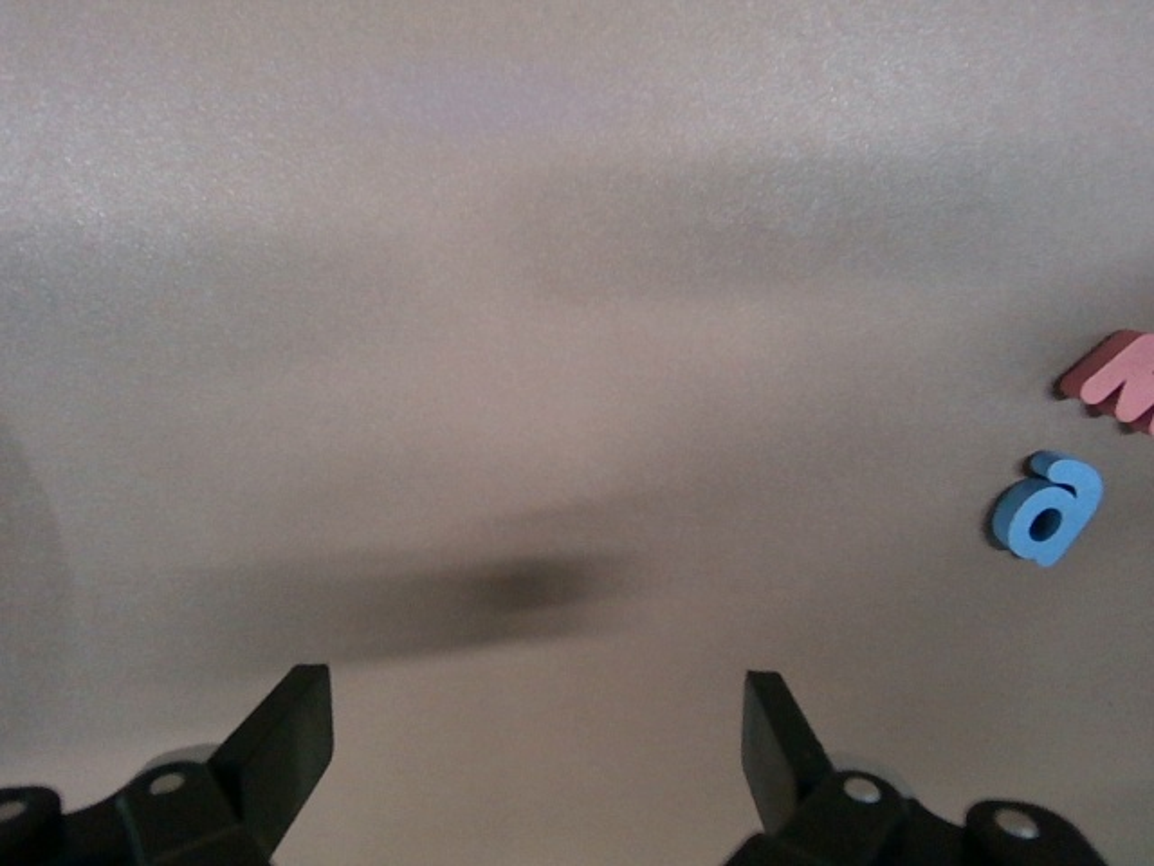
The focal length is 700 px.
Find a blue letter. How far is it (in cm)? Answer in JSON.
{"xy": [1039, 515], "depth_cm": 21.6}
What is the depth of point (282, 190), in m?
0.164
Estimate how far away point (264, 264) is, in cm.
16.8
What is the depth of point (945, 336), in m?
0.194
